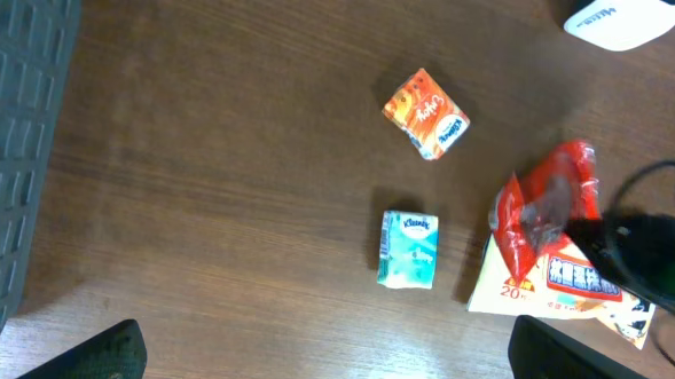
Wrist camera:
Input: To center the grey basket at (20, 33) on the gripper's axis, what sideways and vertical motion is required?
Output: 0.199 meters left / 0.068 meters up
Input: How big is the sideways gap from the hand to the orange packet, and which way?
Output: 0.085 meters right
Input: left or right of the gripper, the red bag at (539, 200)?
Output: Right
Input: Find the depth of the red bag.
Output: 0.386 meters
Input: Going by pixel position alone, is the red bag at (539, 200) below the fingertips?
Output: No
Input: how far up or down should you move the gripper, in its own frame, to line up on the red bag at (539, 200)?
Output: 0.092 meters down
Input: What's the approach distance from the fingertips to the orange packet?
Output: 0.291 meters
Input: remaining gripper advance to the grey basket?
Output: 0.190 meters
